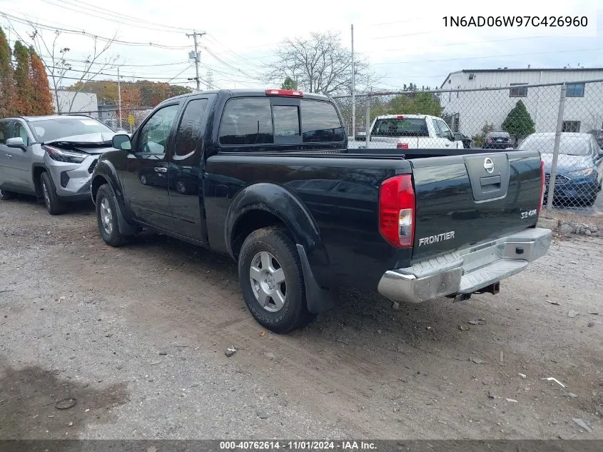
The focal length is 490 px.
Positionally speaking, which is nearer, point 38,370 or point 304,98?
point 38,370

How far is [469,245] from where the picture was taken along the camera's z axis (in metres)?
3.50

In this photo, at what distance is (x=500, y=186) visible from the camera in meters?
3.58

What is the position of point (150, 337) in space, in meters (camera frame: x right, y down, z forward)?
(-1.24, 0.92, 4.03)

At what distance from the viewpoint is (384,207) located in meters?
3.00

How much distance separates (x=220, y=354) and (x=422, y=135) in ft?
28.6

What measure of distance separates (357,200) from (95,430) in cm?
208

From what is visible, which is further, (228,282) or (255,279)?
(228,282)

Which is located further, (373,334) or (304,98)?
(304,98)

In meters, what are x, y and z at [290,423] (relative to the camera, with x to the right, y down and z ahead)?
(-0.06, 1.17, 2.90)

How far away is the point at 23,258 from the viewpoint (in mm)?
6352

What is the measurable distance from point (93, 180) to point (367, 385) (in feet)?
16.8

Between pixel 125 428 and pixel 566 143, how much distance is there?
10.3m

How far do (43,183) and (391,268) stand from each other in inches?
319

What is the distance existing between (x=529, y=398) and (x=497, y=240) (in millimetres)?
1153

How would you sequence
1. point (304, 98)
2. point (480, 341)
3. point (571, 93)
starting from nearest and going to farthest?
point (480, 341) < point (304, 98) < point (571, 93)

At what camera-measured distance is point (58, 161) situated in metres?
8.55

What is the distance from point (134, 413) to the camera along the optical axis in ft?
9.86

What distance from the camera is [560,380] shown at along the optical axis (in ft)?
10.9

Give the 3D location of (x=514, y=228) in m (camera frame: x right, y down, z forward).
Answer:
(1.66, 0.02, 3.82)

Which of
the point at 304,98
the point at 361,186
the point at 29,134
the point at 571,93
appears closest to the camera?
the point at 361,186

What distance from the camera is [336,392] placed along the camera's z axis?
3.23 metres

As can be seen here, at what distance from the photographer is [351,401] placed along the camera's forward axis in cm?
312
